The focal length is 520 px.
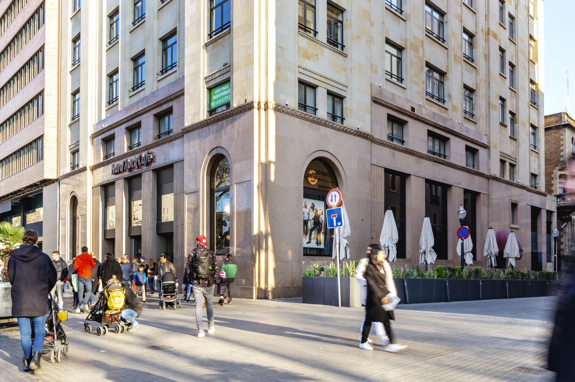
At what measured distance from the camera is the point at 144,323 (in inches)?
493

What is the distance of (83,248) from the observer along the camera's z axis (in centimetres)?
1585

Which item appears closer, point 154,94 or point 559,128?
point 154,94

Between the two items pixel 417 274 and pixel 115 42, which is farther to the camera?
pixel 115 42

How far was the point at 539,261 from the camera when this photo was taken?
43.0 metres

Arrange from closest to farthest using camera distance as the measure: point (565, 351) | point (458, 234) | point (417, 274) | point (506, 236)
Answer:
point (565, 351), point (417, 274), point (458, 234), point (506, 236)

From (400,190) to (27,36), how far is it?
37.4 meters

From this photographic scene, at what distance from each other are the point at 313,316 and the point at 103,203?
23.8 meters

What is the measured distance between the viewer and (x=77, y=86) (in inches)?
1478

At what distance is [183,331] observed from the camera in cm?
1094

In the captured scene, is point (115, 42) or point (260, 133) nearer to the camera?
point (260, 133)

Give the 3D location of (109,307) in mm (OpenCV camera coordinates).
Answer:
(-3689, 2427, 10758)

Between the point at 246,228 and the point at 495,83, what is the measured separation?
25.7 m

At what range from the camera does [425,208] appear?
30.4m

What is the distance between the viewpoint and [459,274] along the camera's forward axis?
2244 centimetres

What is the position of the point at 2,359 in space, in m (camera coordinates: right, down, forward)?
(-4.45, 2.63, 8.09)

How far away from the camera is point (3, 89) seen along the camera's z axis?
53.2 metres

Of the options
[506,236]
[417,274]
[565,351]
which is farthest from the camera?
[506,236]

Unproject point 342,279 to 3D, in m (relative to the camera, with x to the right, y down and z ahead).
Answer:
(1.78, 2.87, 16.70)

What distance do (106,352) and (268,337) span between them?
3026 mm

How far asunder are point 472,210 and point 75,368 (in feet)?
104

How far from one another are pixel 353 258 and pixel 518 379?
55.4 feet

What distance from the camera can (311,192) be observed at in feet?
75.7
